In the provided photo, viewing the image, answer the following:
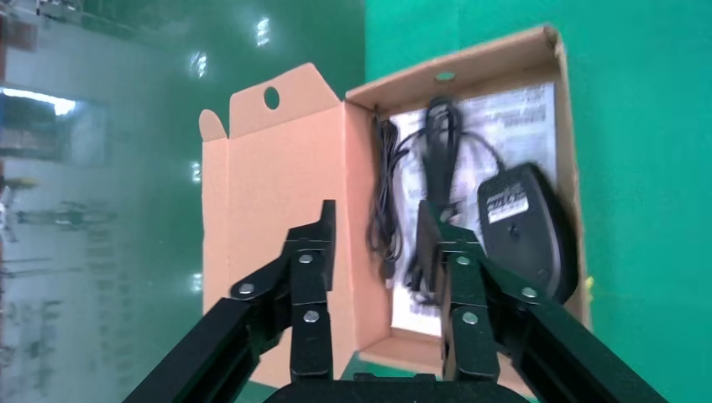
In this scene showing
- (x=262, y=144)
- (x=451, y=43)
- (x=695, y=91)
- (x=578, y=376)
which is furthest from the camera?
(x=262, y=144)

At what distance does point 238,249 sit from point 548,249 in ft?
1.051

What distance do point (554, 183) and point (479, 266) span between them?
175 millimetres

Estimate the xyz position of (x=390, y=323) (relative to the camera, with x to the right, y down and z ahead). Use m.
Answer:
(0.031, 0.111, 0.343)

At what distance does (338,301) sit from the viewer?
333mm

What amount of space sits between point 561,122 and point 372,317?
0.220m

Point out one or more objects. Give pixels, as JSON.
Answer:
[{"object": "data cable", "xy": [437, 194]}]

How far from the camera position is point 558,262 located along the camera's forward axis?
0.231 metres

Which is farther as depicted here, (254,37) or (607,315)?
(254,37)

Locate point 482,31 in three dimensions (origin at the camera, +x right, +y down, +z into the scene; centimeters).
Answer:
(10.0, -13.9, 29.0)

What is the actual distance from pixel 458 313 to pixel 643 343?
21.2 cm

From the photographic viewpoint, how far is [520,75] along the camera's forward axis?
0.269 meters

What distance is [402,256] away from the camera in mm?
332

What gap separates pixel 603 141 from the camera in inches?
9.49

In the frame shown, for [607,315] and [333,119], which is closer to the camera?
[607,315]

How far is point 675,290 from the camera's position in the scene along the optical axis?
0.220 metres

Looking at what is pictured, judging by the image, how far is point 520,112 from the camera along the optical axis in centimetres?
27.0

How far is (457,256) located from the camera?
124 millimetres
